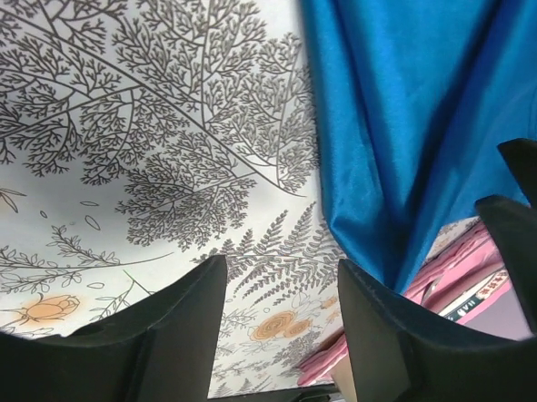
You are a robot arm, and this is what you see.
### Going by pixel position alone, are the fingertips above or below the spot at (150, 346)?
Above

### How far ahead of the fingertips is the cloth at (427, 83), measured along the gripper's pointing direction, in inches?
2.8 in

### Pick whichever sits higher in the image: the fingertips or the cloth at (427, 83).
The cloth at (427, 83)

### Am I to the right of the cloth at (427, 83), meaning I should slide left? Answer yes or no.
No

